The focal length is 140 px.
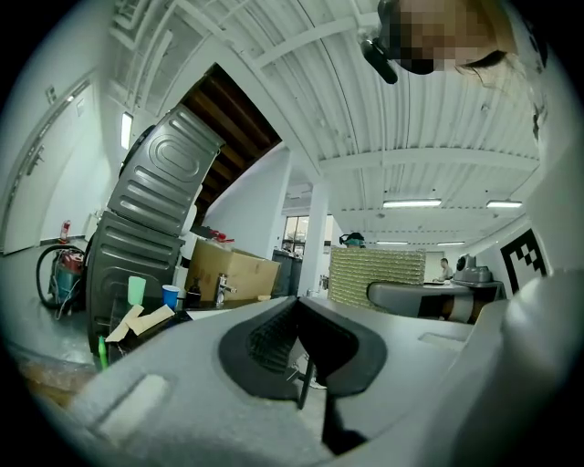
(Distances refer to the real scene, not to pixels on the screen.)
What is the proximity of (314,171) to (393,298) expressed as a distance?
221.5 centimetres

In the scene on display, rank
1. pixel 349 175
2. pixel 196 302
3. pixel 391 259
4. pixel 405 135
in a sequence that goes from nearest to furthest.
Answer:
1. pixel 391 259
2. pixel 196 302
3. pixel 405 135
4. pixel 349 175

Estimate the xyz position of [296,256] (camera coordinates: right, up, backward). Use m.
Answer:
(0.025, -0.411, -2.089)

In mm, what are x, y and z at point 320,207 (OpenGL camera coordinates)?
(429, 370, -2211)

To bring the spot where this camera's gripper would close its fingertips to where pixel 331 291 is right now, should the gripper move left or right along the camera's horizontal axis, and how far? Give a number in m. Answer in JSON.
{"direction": "right", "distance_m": 0.041}

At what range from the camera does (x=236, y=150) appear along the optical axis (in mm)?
1691

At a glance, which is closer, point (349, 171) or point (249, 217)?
point (249, 217)

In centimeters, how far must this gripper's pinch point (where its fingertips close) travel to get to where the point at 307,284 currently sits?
195.0

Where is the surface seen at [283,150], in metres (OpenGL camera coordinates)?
(-0.163, 1.159, -1.850)

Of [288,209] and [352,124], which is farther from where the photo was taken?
[288,209]

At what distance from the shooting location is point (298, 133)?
1.51 meters

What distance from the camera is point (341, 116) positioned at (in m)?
1.35

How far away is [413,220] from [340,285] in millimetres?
4445

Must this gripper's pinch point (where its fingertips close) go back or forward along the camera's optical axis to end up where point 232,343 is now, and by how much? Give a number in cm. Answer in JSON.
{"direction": "back", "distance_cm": 6.6}

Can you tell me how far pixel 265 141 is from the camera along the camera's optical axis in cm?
167.5

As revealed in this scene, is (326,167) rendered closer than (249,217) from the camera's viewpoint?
No

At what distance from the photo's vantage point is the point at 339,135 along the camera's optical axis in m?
1.61

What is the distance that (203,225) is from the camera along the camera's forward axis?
231.3 centimetres

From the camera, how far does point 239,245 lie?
5.286 feet

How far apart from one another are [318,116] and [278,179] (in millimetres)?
942

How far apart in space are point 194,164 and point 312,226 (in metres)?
1.74

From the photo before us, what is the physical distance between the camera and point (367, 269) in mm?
147

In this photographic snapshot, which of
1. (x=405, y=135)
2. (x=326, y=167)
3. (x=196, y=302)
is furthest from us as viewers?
(x=326, y=167)

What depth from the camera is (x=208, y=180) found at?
1.83 m

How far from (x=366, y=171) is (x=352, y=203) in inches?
46.75

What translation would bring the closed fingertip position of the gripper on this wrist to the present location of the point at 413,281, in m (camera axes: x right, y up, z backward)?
(0.118, -0.001, -0.004)

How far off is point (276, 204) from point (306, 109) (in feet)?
4.02
